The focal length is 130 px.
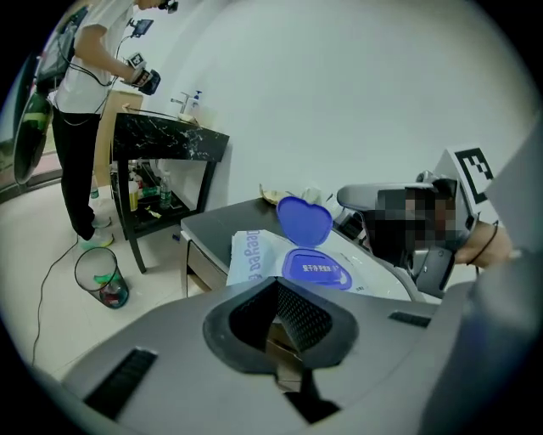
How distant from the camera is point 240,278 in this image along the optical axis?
0.348 feet

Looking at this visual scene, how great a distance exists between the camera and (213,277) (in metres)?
0.143

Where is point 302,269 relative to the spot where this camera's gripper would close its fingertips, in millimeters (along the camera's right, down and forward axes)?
(25, 7, 25)

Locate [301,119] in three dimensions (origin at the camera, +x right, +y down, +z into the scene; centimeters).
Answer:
(11.6, -38.9, 44.1)

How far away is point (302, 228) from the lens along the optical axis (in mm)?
196

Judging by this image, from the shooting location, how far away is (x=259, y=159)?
22.11 inches

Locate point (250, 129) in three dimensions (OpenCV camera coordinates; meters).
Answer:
(-0.104, -0.407, 0.536)

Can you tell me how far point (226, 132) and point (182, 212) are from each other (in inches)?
20.48

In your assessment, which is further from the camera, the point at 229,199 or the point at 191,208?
the point at 191,208

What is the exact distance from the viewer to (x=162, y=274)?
0.654 meters

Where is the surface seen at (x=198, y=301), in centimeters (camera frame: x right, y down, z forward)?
(-4.3, 5.0, 6.0)

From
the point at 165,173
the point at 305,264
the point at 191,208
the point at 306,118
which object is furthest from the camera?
the point at 191,208

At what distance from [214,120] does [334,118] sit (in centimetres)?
62.3

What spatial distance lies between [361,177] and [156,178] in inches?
50.06

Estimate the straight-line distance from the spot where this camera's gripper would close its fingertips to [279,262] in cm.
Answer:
2.3

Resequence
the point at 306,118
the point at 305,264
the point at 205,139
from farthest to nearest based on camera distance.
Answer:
the point at 205,139 → the point at 306,118 → the point at 305,264

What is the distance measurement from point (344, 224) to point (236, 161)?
1.897 feet

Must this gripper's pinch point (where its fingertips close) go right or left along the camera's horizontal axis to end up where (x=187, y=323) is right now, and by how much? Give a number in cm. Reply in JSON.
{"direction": "left", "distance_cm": 4.9}

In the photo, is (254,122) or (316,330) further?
(254,122)

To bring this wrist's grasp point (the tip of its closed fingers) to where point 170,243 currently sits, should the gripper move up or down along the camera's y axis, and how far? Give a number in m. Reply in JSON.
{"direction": "down", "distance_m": 0.167}

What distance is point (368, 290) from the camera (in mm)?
148

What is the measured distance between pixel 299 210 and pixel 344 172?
0.358m

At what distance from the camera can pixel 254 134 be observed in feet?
1.762

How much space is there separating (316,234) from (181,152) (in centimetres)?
56.6

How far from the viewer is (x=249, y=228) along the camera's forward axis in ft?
0.671

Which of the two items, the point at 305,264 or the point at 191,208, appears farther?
the point at 191,208

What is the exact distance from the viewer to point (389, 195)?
0.317 ft
